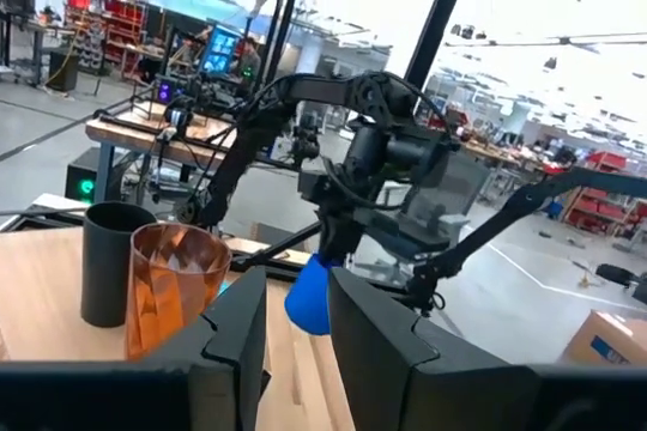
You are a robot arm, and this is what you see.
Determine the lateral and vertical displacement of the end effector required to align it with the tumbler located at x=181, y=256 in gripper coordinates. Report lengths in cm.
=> 9.7 centimetres to the left, 11.3 centimetres down
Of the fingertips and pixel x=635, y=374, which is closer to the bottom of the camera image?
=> pixel x=635, y=374
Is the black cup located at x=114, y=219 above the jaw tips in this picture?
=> yes
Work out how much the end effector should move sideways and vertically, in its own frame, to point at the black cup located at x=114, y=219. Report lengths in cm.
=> 18.9 centimetres to the left, 10.0 centimetres down
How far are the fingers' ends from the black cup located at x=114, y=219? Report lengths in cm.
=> about 39.0 centimetres
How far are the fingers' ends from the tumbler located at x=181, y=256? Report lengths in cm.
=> about 29.5 centimetres
